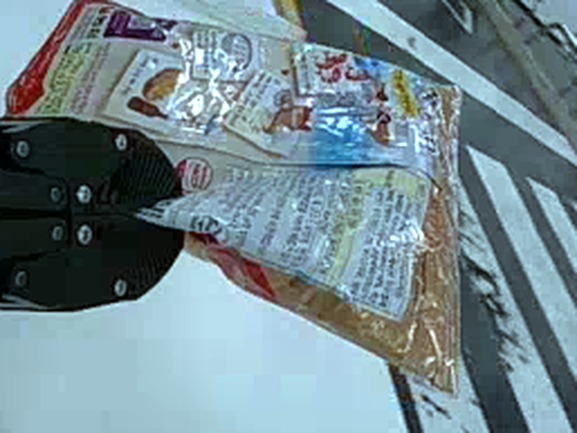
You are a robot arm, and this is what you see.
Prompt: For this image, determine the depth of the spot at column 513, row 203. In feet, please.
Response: 11.1

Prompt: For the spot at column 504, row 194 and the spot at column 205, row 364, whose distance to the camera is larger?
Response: spot at column 504, row 194

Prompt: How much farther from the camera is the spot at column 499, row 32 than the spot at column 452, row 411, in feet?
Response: 17.1

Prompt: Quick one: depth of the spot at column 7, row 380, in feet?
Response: 1.1

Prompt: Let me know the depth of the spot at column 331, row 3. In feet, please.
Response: 10.4

